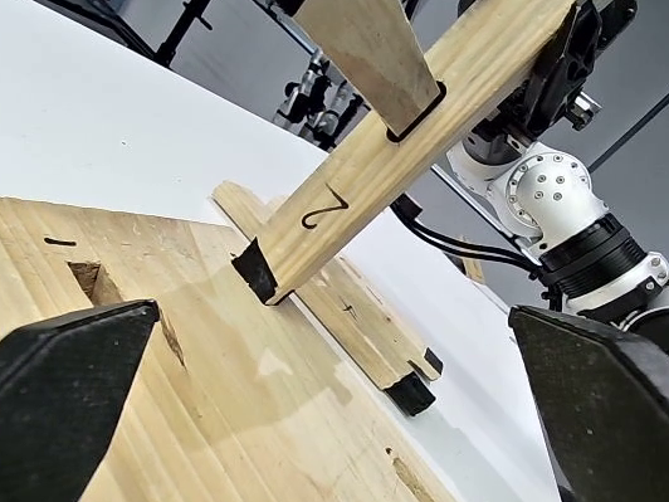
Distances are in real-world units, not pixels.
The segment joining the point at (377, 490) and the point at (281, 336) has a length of 87 mm.
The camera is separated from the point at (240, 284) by 213 mm.
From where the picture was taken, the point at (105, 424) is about 76 mm away.
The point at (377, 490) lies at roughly 166 mm from the camera.
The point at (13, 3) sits 349 mm from the camera.
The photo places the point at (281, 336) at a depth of 202 mm.
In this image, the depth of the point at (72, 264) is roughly 145 mm.
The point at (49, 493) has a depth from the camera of 60 mm.
